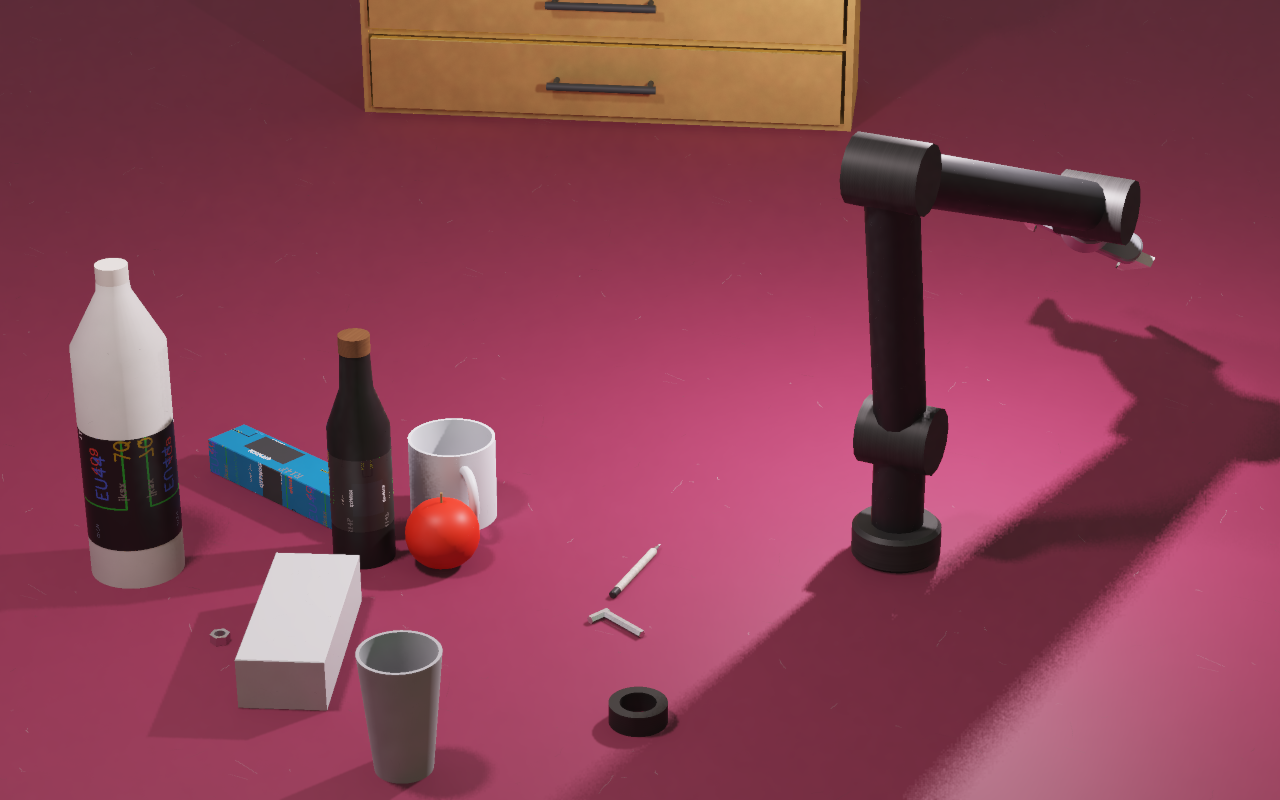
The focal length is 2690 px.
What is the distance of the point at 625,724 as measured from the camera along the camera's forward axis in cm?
228.9

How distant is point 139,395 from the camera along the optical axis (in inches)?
96.29

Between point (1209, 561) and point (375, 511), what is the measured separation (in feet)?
2.611

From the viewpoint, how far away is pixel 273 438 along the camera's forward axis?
2728 mm

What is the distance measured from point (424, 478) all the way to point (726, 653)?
0.374 metres

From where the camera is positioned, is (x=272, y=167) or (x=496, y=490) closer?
(x=496, y=490)

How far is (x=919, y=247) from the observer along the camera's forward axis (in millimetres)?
2398

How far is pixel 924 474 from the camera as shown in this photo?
2.511 m

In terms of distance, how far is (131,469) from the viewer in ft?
8.111

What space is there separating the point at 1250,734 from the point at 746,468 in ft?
2.132

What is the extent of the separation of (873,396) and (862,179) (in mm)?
245

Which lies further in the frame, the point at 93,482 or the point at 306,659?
the point at 93,482

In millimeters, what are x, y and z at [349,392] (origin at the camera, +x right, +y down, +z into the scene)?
(-269, -7, 2494)

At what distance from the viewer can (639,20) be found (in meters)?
3.624

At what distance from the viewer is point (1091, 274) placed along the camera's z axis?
3211 millimetres

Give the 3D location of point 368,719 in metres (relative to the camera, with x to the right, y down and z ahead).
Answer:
(-0.223, 0.263, 2.212)

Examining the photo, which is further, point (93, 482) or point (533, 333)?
point (533, 333)
